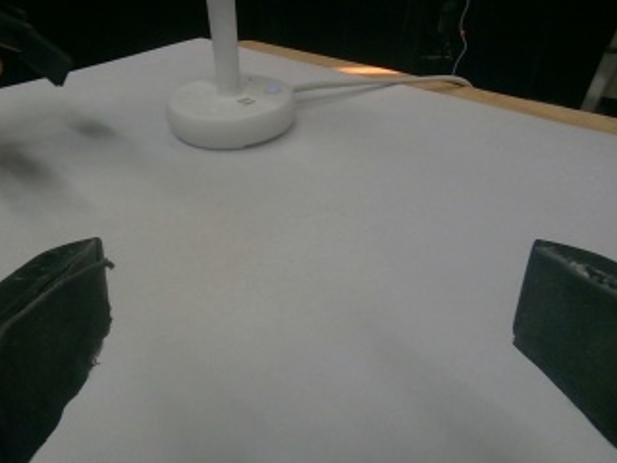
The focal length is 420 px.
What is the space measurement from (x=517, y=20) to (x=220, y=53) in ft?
3.29

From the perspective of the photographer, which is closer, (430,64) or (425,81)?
(425,81)

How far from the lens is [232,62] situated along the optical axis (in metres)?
0.35

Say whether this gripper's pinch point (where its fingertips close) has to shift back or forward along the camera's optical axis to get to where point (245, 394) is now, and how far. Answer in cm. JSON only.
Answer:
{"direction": "forward", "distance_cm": 6.4}

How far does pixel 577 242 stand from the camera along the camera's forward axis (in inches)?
10.40

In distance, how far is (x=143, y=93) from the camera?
45.0cm

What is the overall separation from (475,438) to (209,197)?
21.2 cm

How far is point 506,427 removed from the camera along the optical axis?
172mm

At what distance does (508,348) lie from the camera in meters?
0.20

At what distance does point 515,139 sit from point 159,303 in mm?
317

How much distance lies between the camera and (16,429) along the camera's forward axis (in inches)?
2.23

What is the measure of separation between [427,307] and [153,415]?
14.0cm

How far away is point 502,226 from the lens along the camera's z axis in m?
0.28

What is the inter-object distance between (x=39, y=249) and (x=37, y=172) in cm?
10.8

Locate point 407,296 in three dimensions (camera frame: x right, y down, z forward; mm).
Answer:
(51, 34, 225)

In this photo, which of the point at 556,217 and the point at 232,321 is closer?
the point at 232,321

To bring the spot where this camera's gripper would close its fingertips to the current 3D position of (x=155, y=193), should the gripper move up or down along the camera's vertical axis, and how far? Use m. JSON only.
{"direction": "up", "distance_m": 0.036}

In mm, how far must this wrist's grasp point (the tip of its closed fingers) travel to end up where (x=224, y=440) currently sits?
93

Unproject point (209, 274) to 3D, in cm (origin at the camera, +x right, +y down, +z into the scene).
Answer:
(-5.7, 2.5, 23.3)

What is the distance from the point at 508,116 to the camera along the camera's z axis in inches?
16.00

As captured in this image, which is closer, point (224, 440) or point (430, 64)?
point (224, 440)

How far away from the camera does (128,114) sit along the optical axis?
40.7 cm

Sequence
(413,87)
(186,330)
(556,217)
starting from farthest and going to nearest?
(413,87), (556,217), (186,330)

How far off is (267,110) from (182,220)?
0.416ft

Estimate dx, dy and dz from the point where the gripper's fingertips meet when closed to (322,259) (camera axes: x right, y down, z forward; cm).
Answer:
(1.0, 0.8, 13.3)

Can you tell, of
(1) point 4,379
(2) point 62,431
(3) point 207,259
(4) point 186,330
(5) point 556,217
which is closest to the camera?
(1) point 4,379

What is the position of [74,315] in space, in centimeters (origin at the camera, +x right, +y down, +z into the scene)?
(-4.2, 1.5, 7.1)
